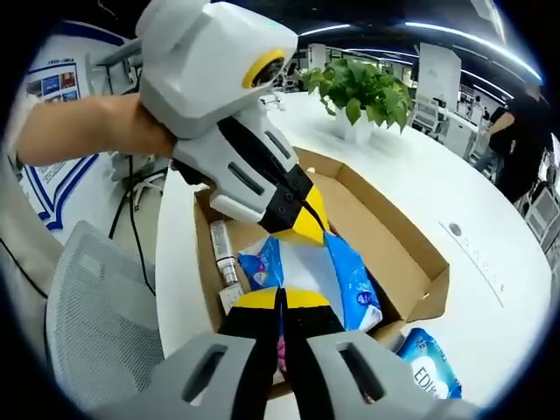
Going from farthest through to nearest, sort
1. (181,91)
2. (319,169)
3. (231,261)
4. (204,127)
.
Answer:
(319,169)
(231,261)
(204,127)
(181,91)

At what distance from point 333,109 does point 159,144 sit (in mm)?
711

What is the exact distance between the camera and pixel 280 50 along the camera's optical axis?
2.52 inches

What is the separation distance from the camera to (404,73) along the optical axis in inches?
135.42

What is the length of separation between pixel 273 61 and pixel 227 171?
0.064 metres

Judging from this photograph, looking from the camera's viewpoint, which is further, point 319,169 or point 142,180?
point 142,180

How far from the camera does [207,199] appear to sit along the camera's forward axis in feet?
0.942

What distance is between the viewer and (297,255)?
146mm

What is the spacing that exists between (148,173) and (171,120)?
8.102 ft

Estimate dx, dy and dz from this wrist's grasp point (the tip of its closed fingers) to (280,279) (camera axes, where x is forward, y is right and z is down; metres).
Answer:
(0.004, -0.012, 0.000)

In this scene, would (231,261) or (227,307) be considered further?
(231,261)

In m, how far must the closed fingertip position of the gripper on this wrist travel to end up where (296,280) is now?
0.008

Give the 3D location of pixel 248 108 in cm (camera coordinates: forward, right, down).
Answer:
(12.2, -2.4, -7.3)

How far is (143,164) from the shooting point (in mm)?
1455

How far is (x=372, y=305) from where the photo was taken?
123 millimetres

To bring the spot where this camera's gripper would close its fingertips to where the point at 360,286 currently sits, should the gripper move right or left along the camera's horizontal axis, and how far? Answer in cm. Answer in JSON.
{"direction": "right", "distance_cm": 5.4}

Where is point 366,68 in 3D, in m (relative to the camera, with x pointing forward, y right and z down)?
(0.378, 0.247, -0.400)

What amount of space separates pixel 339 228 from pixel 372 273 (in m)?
0.068

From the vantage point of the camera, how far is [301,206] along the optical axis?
0.129 meters

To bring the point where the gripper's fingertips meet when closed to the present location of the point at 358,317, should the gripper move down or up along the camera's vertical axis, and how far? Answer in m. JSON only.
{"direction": "down", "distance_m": 0.029}

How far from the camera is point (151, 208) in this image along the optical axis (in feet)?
5.246

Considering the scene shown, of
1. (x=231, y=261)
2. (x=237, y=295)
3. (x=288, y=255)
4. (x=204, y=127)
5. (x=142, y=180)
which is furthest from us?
(x=142, y=180)

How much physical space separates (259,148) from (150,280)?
0.308 meters

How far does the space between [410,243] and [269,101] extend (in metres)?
1.220

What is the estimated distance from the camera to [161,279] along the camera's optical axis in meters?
0.252

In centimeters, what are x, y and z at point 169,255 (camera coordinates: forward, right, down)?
(29.1, -20.8, 9.0)

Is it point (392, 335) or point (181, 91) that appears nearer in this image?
point (181, 91)
